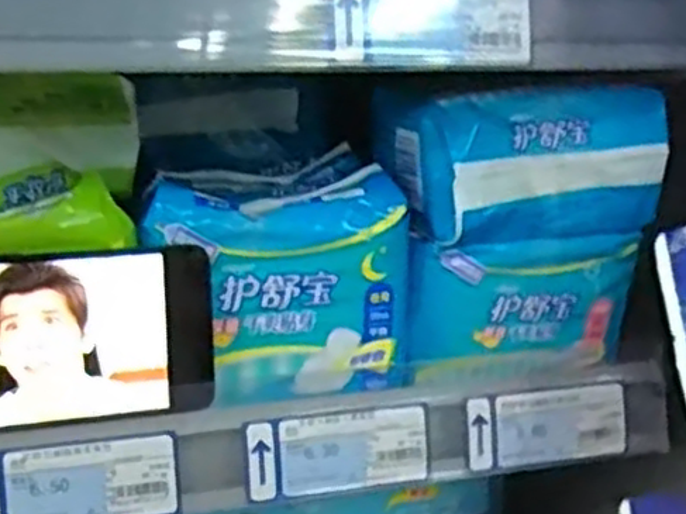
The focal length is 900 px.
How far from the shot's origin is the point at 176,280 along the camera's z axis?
402 mm

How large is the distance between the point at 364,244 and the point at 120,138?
0.439 feet

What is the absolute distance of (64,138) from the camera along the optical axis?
42.3cm

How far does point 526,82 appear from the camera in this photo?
46.6 centimetres

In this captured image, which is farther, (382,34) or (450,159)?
(450,159)

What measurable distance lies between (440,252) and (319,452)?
0.387 ft

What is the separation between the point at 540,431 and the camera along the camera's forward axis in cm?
47.4

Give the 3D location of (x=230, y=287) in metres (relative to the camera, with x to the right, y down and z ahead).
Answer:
(-0.054, 0.015, 0.421)

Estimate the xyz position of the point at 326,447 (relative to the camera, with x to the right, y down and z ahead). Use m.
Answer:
(-0.009, 0.092, 0.430)

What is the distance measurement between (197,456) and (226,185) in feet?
0.579

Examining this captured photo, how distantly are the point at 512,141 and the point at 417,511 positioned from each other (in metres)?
0.219

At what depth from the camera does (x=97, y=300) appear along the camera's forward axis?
396 millimetres

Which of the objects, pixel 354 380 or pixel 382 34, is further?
pixel 354 380

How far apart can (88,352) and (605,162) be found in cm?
26.9

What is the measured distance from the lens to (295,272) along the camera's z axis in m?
0.426

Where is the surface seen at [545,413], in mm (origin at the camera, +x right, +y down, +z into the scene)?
(103, 82, 477)

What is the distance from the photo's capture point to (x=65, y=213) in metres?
0.387

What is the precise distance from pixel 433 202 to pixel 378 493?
17.6 cm

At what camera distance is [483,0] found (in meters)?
0.419

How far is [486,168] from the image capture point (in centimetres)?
44.9
